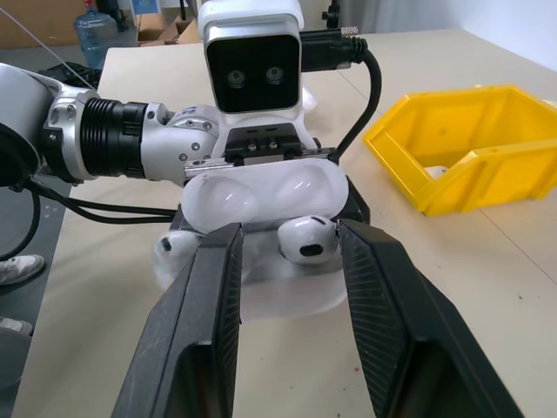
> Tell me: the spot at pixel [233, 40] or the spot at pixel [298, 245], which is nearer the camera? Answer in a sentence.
Between the spot at pixel [233, 40] and the spot at pixel [298, 245], the one that comes first in depth is the spot at pixel [298, 245].
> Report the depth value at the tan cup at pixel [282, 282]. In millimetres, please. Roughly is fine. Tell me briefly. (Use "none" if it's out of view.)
none
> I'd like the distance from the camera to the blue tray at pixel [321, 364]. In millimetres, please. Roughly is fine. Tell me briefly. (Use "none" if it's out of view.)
none
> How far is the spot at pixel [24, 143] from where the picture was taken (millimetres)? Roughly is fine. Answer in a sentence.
The camera's distance to the spot at pixel [24, 143] comes out to 215 mm.
